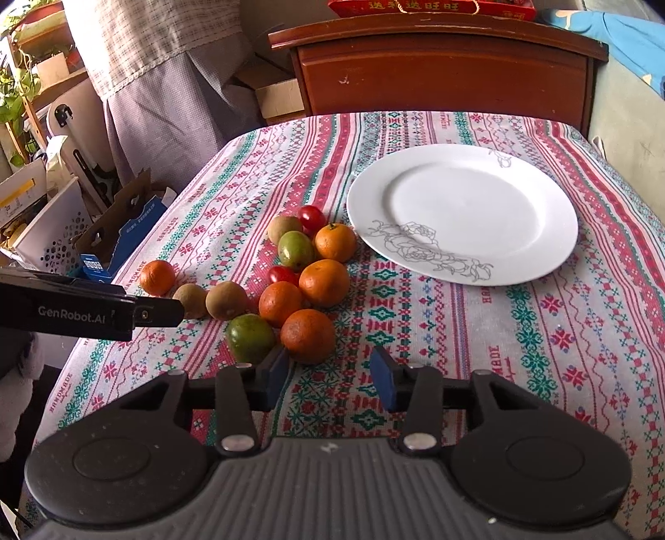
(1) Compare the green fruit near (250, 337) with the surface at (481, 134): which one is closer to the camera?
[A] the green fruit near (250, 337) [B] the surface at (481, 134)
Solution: A
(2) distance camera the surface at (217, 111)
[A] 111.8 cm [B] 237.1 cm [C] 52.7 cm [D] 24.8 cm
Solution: C
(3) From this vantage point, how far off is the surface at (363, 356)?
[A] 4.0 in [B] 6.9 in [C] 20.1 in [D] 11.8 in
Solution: B
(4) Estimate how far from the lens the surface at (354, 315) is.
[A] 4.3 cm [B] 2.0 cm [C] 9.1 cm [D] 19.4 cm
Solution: D
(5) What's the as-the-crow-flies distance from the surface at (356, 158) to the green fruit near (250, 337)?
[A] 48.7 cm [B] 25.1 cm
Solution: B
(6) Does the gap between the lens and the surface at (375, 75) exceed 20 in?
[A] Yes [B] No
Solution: B
